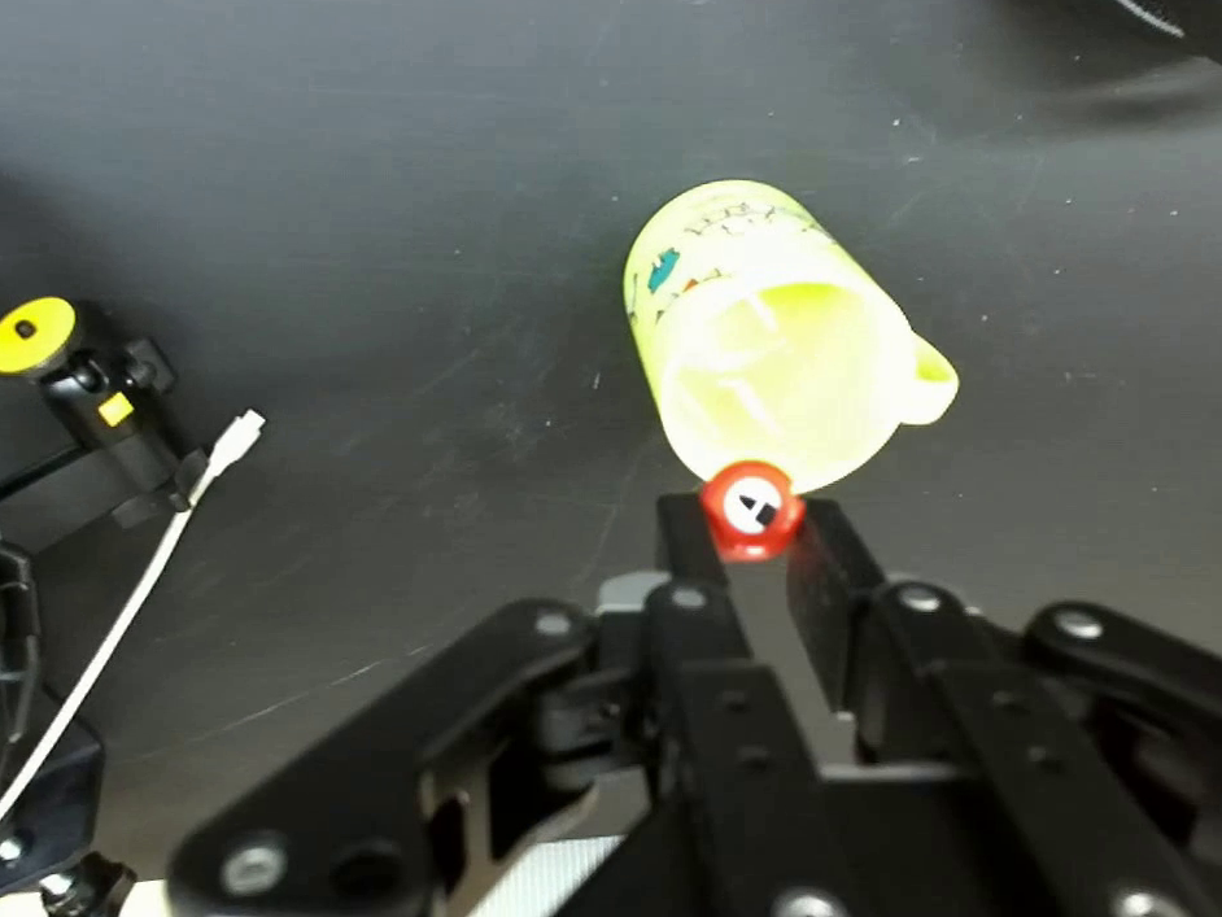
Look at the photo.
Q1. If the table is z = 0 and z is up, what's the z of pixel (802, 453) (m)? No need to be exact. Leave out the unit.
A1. 0.08

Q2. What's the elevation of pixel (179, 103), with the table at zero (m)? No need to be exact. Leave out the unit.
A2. 0.00

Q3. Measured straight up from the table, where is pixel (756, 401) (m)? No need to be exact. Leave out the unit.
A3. 0.04

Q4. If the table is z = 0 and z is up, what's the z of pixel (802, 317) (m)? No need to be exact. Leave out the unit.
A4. 0.03

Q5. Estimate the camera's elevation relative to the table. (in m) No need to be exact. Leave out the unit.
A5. 0.36

